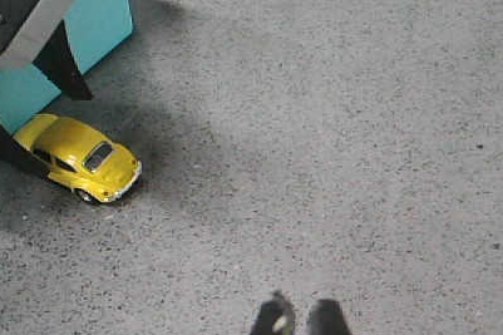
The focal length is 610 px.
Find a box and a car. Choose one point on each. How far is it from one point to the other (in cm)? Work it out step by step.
Box: at (98, 18), depth ≈ 52.5 cm
Car: at (98, 168), depth ≈ 44.0 cm
Offset in the image plane ≈ 13.2 cm
Depth offset = 52.5 - 44.0 = 8.5 cm
Straight-line distance = √(offset in the image plane² + depth offset²) = √(13.2² + 8.5²) = 15.7 cm
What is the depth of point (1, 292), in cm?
41.2
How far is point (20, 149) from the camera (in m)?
0.41
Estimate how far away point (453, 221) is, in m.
0.43
